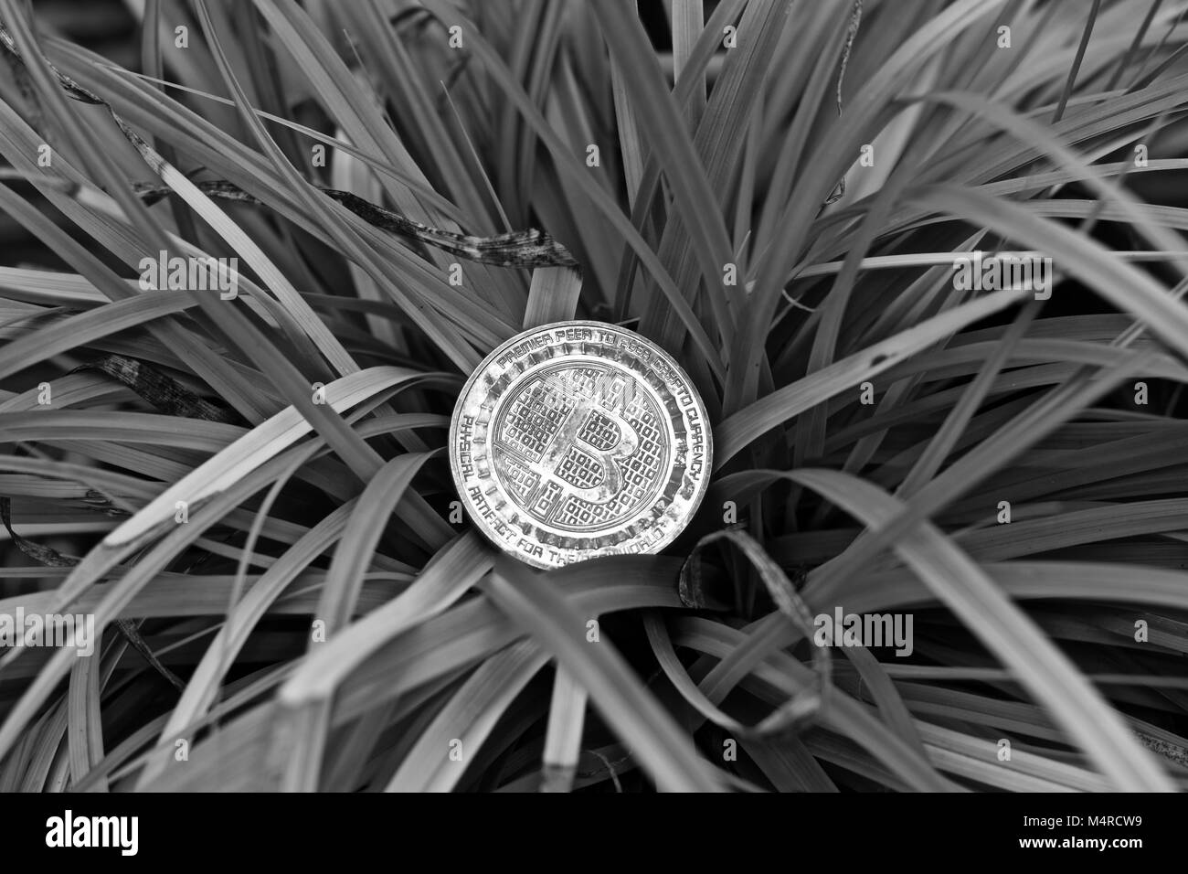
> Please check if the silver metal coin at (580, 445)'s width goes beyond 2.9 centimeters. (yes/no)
Yes
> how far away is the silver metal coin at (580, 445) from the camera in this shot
Maybe 159 millimeters.
